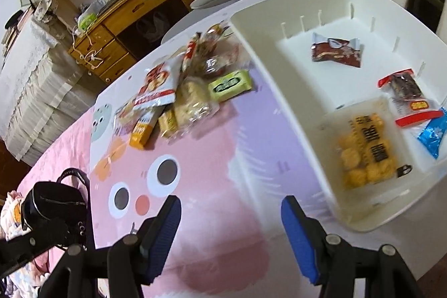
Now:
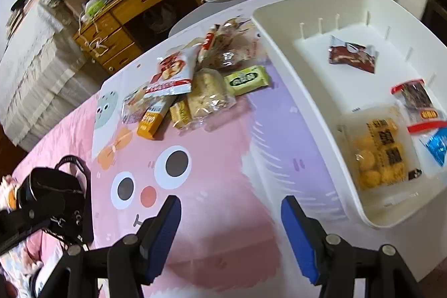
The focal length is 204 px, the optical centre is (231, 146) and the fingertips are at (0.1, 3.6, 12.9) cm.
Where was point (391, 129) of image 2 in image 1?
[376, 124]
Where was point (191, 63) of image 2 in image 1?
[174, 73]
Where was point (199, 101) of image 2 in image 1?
[184, 110]
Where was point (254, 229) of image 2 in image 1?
[243, 233]
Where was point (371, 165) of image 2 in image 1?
[356, 164]
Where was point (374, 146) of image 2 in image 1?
[359, 143]
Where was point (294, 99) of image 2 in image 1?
[277, 101]
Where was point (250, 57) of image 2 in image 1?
[232, 62]
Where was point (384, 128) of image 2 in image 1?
[369, 124]
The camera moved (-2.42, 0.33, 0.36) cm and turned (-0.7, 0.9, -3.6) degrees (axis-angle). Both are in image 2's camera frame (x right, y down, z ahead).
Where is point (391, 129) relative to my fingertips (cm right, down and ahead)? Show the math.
In image 1: (376, 124)
Lens distortion: too large to triangulate
Depth ≈ 16.9 cm
Right of the camera ≈ 17.1 cm
Down from the camera ≈ -1.9 cm
From the fingertips = (right, down, depth) − fingertips = (17.1, -1.9, 16.9) − (0.1, 3.6, 12.9) = (17.0, -5.5, 4.0) cm
If I closed now, would that point be between the fingertips? no
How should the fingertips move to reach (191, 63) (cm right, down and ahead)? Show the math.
In image 1: (174, 73)
Lens distortion: small
With the camera's turn undone = (174, 73) rotated by (0.7, -0.9, 3.6) degrees = (175, 66)
Disparity in x = 175 − 191 = -16 px
Pixels from centre = 175 − 231 = -56 px
Depth = (focal length × move right − pixels from centre × move ahead) / disparity = (204 × (-2.42) − (-56) × 0.36) / (-16) = (-493.68 − (-20.16)) / (-16) = -473.52 / (-16) = 29.6 cm
Right of the camera ≈ -6.3 cm
Down from the camera ≈ -12.9 cm
From the fingertips = (right, down, depth) − fingertips = (-6.3, -12.9, 29.6) − (0.1, 3.6, 12.9) = (-6.4, -16.5, 16.7) cm
If I closed now, would that point be between the fingertips? no
